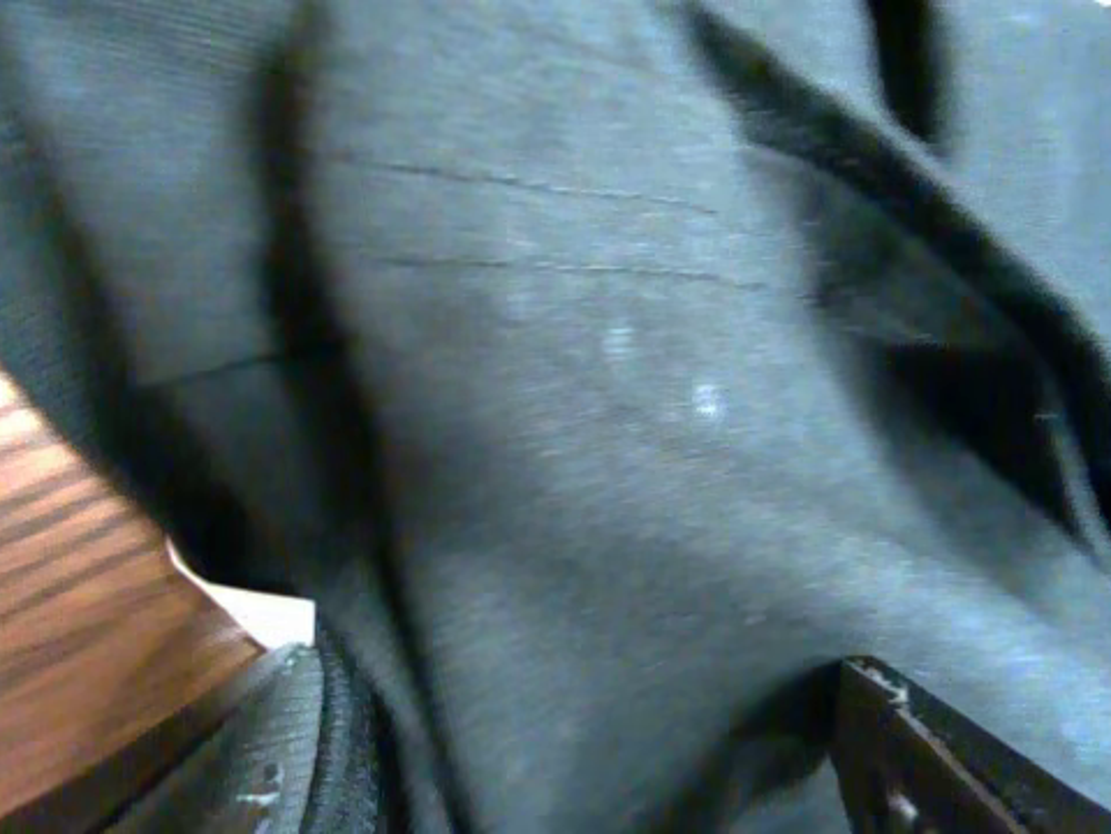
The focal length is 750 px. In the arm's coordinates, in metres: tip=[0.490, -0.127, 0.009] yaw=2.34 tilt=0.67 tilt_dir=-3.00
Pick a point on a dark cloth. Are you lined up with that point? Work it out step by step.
Dark cloth: pixel (707, 344)
Where the gripper would land if it went straight down: (572, 682)
Error right in the picture ≈ 0.020 m
Error up in the picture ≈ 0.046 m
Picture right, in the arm's axes = (cos(yaw), sin(yaw)) = (cos(2.34), sin(2.34)) = (-0.696, 0.718)
Picture up, in the arm's axes = (-sin(yaw), cos(yaw)) = (-0.718, -0.696)
Move = error right * picture right + error up * picture up = 0.020 * (-0.696, 0.718) + 0.046 * (-0.718, -0.696) = (-0.047, -0.018) m
Target = tip + move = (0.490, -0.127) + (-0.047, -0.018) = (0.443, -0.145) m
Length of the move = sqrt((-0.047)^2 + (-0.018)^2) = 0.050 m
Lined up (within 0.02 m)? 0.050 >= 0.02, so no
